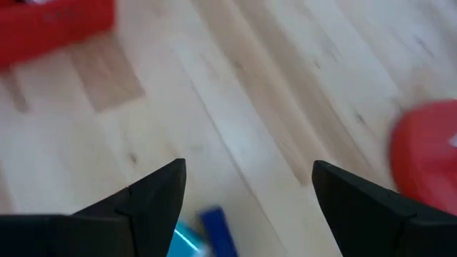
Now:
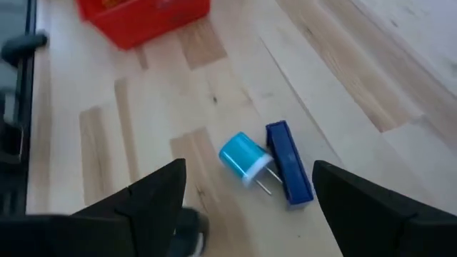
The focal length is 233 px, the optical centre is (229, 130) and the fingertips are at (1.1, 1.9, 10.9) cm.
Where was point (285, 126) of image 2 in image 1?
[220, 214]
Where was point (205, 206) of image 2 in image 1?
out of view
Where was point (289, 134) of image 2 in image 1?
[225, 224]
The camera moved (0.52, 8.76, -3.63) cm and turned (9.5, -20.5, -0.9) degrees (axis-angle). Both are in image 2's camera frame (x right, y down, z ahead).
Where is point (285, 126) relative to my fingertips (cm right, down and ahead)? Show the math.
In image 1: (220, 214)
Lens distortion: small
With the camera's turn undone = (220, 214) rotated by (-9.5, 20.5, 0.9) degrees = (307, 268)
Disparity in y = 268 - 126 = 142 px
Pixels from centre = 268 - 130 = 138 px
Depth = (focal length * move down - pixels from centre * move ahead) / disparity = (233 * 8.76 - 138 * (-3.63)) / 142 = (2041.08 - (-500.94)) / 142 = 2542.02 / 142 = 17.9 cm
Right of the camera = (x - centre x) * depth / focal length = (285 - 229) * 17.9 / 233 = 4.3 cm
Down from the camera = (y - centre y) * depth / focal length = (126 - 130) * 17.9 / 233 = -0.3 cm
Offset = (right, down, depth) - fingertips = (4.3, -0.3, 17.9) - (1.1, 1.9, 10.9) = (3.2, -2.2, 7.0) cm
If I closed now, would that point be between the fingertips? no
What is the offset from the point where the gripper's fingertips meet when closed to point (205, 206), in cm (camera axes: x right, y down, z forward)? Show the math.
In image 1: out of view, so can't triangulate
Depth ≈ 19.1 cm
Right of the camera = (x - centre x) * depth / focal length = (205 - 229) * 19.1 / 233 = -2.0 cm
Down from the camera = (y - centre y) * depth / focal length = (206 - 130) * 19.1 / 233 = 6.2 cm
Offset = (right, down, depth) - fingertips = (-2.0, 6.2, 19.1) - (1.1, 1.9, 10.9) = (-3.1, 4.3, 8.2) cm
If I closed now, would that point be between the fingertips? no
